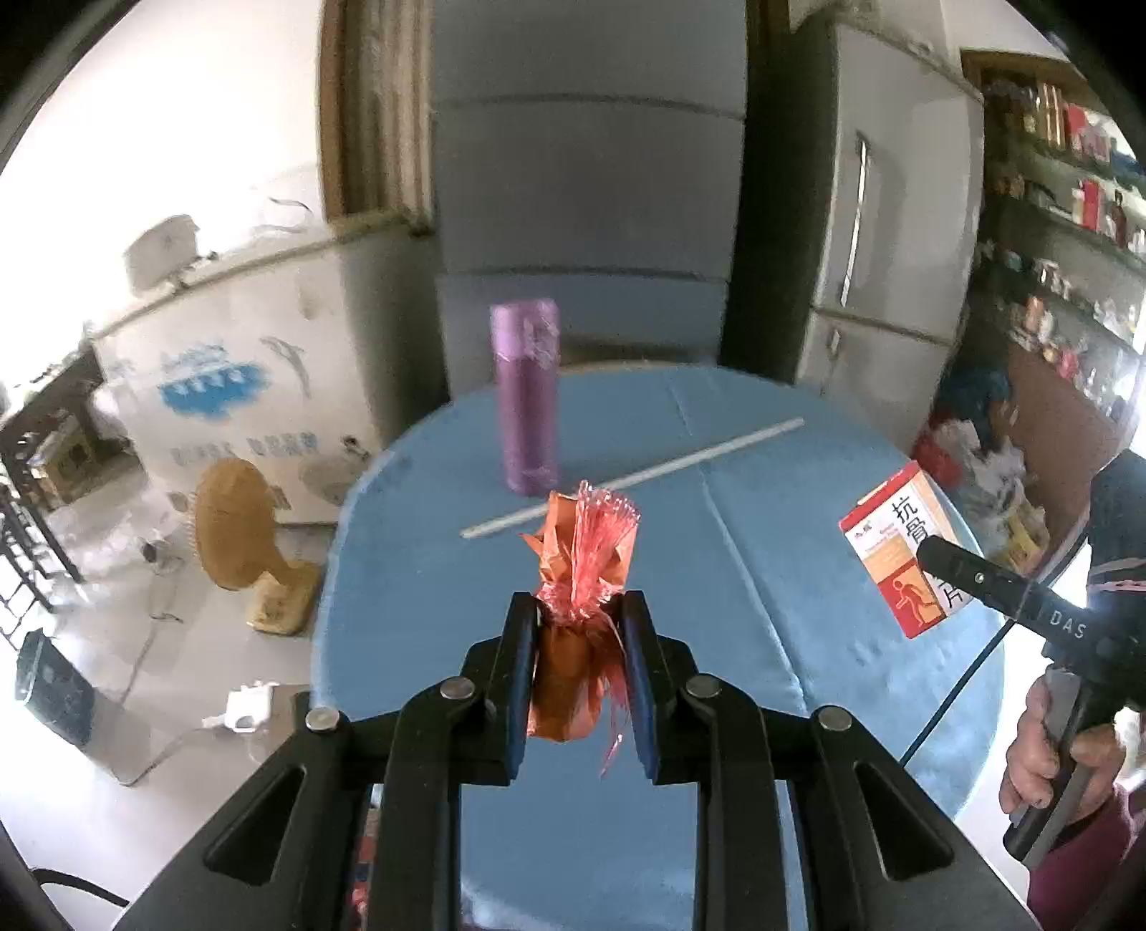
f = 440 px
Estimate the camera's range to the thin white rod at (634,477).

about 0.536 m

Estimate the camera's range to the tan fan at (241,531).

about 0.855 m

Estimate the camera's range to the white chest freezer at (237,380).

about 0.875 m

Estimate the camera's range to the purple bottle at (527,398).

about 0.434 m

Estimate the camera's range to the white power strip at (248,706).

about 0.612 m

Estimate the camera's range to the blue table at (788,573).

about 0.421 m

